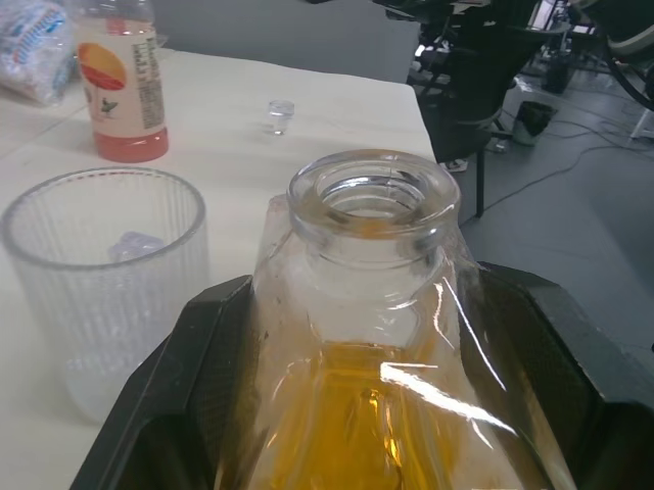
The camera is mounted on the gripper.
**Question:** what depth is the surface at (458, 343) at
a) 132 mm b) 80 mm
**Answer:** b

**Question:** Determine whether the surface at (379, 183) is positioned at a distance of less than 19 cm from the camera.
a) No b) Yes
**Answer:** b

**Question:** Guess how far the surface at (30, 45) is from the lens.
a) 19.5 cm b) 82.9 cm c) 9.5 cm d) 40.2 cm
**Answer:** d

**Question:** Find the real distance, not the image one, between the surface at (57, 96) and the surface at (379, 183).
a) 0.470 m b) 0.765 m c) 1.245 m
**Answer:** a

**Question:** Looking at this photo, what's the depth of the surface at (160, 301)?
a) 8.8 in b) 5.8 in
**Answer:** b

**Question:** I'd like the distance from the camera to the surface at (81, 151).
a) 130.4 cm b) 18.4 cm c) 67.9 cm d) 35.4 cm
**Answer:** d

